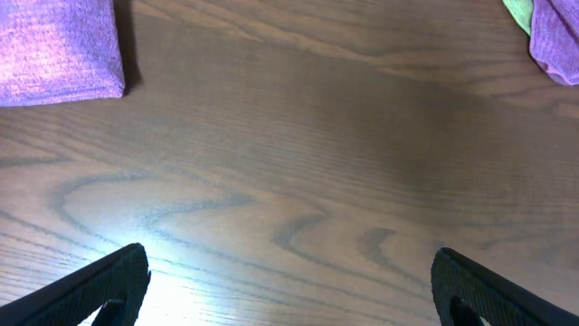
The forward distance from the fingertips along the gripper's axis to the cloth @ (61, 66) is 21.3 centimeters.
The up/down offset of the cloth @ (61, 66) from the tool axis, in the end effector's frame, is 3.9 centimeters up.
To line up with the cloth @ (61, 66), the gripper must shift left.
